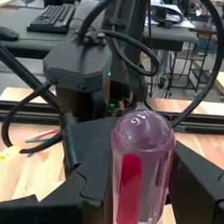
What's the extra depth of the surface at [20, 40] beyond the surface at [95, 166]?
about 33.9 inches
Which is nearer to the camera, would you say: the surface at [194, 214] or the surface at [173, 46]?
the surface at [194, 214]
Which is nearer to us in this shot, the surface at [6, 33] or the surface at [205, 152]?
the surface at [205, 152]
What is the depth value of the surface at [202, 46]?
about 112.7 inches
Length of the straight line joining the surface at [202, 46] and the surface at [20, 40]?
about 95.0 inches
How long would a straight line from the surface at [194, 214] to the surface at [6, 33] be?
about 38.5 inches
